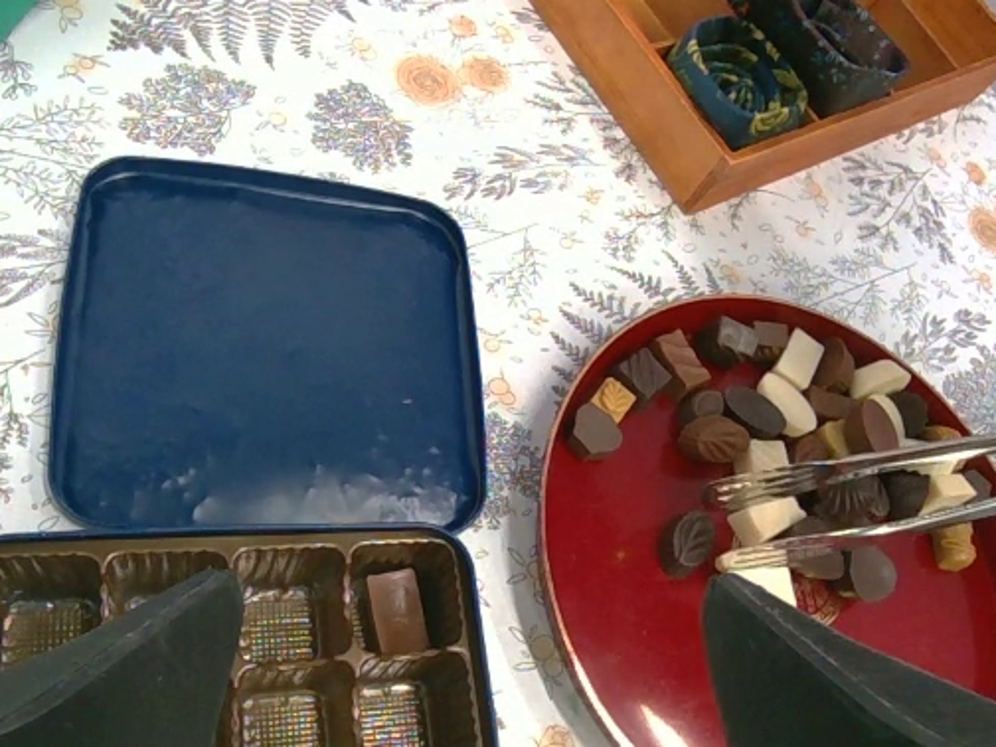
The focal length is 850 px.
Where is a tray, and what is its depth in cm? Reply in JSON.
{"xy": [953, 76], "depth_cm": 59.2}
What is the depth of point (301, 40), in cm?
47.5
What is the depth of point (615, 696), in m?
0.385
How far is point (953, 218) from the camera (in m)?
0.611
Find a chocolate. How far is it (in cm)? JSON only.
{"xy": [749, 410], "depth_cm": 45.0}
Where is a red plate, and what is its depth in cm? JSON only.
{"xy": [959, 623], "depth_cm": 46.8}
